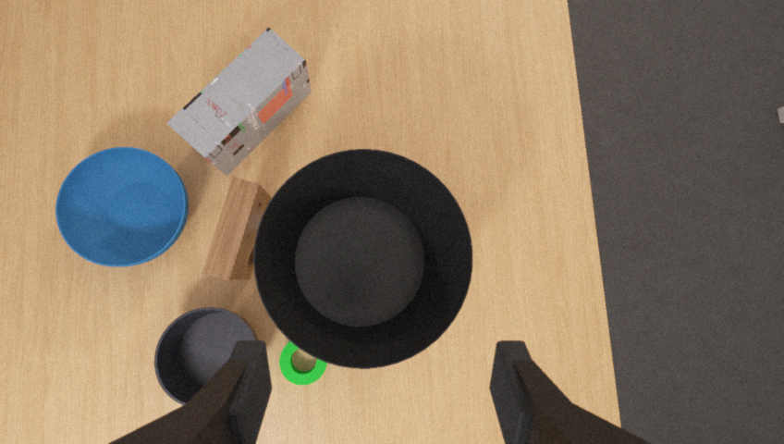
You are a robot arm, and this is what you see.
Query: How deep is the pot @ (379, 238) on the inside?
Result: 14cm
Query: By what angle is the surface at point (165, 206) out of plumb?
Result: 90°
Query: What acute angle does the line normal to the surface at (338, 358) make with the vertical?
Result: 83°
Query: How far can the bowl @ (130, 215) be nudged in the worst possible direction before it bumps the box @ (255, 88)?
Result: 3cm
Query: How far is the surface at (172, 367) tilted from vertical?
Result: 10°
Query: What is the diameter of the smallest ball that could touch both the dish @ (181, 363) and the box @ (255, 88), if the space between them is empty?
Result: 17cm
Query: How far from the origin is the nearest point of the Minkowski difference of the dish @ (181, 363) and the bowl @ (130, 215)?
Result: 7cm
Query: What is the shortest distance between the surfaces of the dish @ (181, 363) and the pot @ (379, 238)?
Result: 6cm
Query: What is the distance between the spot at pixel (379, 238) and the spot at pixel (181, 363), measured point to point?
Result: 29cm
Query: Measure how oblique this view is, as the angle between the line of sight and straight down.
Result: 10°
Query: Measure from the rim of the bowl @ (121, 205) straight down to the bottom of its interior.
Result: 5cm
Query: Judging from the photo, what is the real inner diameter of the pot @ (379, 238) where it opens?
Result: 21cm
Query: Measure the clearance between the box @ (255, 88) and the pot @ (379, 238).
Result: 10cm
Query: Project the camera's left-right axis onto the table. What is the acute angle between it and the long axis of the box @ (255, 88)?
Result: 49°
